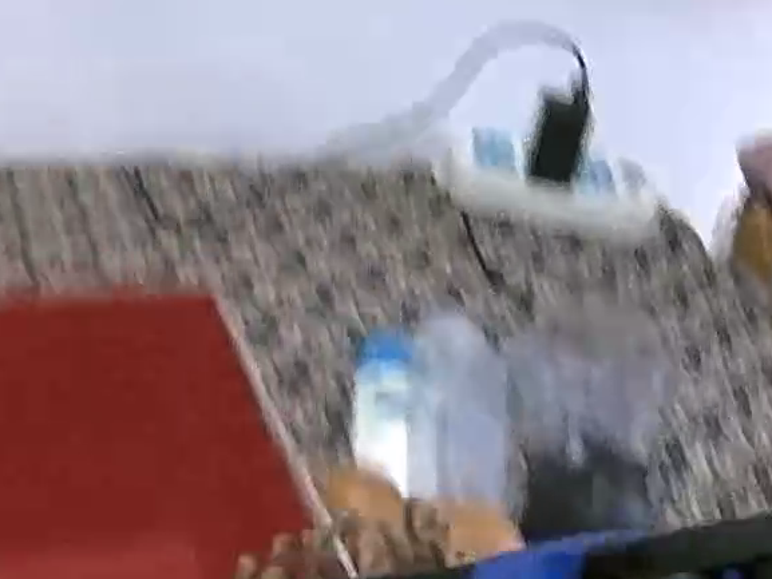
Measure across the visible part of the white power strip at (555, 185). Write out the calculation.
Physical size: about 17.8 cm
Edges: (442, 162), (659, 206)
Size in the image = sqrt((659 - 442)^2 + (206 - 162)^2) = 221 px
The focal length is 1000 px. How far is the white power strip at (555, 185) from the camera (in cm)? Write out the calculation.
Distance = focal length * physical size / size in the image = 1000 * 17.8 / 221 = 80.5 cm
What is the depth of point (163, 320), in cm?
36.3
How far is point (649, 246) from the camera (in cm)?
78.8
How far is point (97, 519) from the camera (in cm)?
41.2
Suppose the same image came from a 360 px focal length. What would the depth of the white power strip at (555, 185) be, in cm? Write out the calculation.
Distance = focal length * physical size / size in the image = 360 * 17.8 / 221 = 29.0 cm
